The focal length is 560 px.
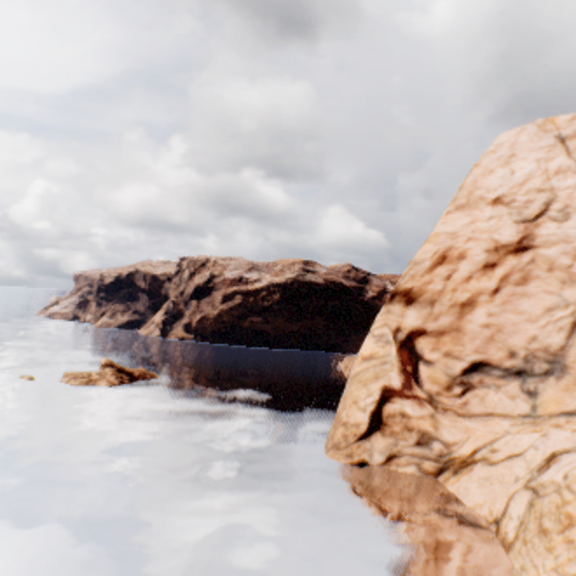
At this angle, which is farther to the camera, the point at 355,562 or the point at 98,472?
the point at 98,472

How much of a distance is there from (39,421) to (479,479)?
29.5 m

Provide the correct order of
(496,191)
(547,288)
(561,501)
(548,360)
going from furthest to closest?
(496,191), (547,288), (548,360), (561,501)

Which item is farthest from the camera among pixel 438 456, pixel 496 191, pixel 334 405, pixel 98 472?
pixel 334 405

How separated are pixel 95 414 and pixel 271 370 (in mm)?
30498

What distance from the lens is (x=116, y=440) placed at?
37.3 meters

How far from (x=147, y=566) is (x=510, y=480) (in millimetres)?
17750

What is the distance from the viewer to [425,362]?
4406 centimetres

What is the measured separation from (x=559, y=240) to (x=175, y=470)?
32540 mm

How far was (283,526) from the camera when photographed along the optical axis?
2605cm

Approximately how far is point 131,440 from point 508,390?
2612 centimetres

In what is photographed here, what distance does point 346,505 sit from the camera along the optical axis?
28.9m

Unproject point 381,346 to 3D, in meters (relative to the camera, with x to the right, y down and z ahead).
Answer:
(7.13, 4.23, 43.32)

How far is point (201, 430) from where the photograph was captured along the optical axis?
1631 inches

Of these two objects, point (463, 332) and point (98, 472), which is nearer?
point (98, 472)

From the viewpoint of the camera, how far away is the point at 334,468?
1361 inches

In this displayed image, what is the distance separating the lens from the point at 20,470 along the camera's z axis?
3094 centimetres

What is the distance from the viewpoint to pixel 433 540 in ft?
84.1

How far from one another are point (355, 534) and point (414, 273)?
85.1 feet

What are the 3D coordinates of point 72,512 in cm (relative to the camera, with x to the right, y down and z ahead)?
(-955, 976, 2611)

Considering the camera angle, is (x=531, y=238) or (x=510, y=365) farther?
(x=531, y=238)

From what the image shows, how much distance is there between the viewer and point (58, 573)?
21.0 m

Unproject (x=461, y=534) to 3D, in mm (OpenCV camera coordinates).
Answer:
(7750, 10819, 26301)
